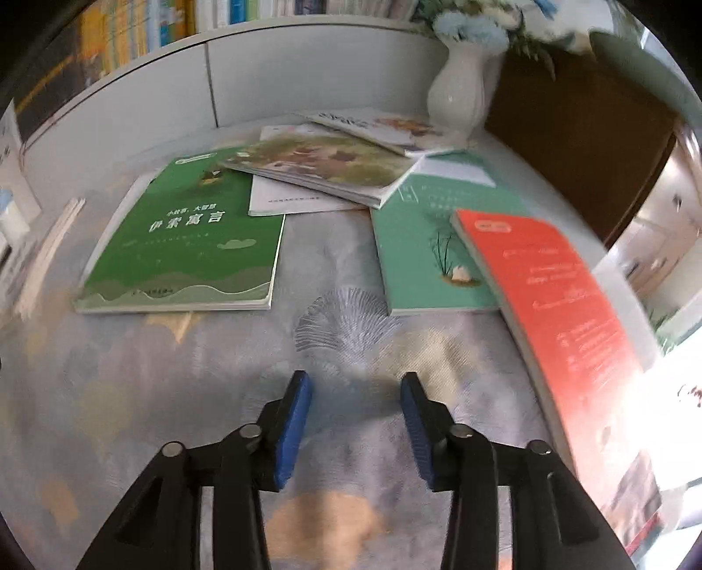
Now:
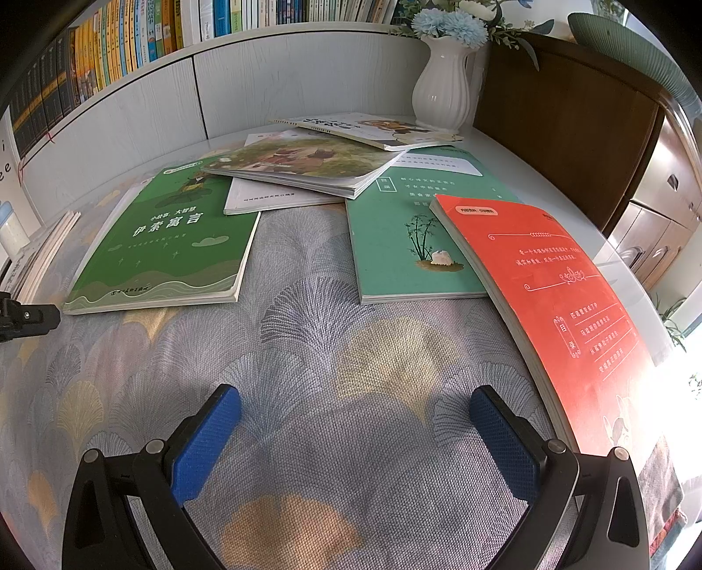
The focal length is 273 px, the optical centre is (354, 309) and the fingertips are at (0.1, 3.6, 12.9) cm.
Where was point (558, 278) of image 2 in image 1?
[562, 295]
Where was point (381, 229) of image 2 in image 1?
[406, 242]
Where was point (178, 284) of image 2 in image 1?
[207, 288]
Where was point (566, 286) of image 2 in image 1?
[569, 303]
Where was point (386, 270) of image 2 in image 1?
[412, 284]
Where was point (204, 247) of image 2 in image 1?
[230, 250]
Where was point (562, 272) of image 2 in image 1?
[566, 290]
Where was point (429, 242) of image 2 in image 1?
[450, 257]
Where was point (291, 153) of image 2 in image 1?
[312, 152]
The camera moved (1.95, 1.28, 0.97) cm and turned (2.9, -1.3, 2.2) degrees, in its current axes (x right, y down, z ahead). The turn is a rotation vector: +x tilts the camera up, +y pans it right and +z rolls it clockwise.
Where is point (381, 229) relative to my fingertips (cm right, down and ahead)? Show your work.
Match in image 1: (406, 242)
Lens distortion: small
Corrected for the turn = (406, 242) rotated by (-2.9, 1.3, -2.2) degrees = (409, 254)
Disparity in x = 409 - 381 = 28 px
Pixels from centre = 409 - 354 = 55 px
Depth = (focal length * move right - pixels from centre * move ahead) / disparity = (273 * 1.95 - 55 * 0.97) / 28 = (532.35 - 53.35) / 28 = 479 / 28 = 17.1 cm
Right of the camera ≈ 1.8 cm
Down from the camera ≈ -5.2 cm
Offset = (right, down, depth) - fingertips = (1.8, -5.2, 17.1) - (0.1, 3.6, 12.9) = (1.7, -8.8, 4.2) cm
Between the fingers? no
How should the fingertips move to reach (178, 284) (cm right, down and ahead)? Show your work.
Match in image 1: (207, 288)
Lens distortion: too large to triangulate
Estimated depth ≈ 13.4 cm
Right of the camera ≈ -10.2 cm
Down from the camera ≈ -1.5 cm
Offset = (right, down, depth) - fingertips = (-10.2, -1.5, 13.4) - (0.1, 3.6, 12.9) = (-10.3, -5.1, 0.5) cm
Between the fingers? no
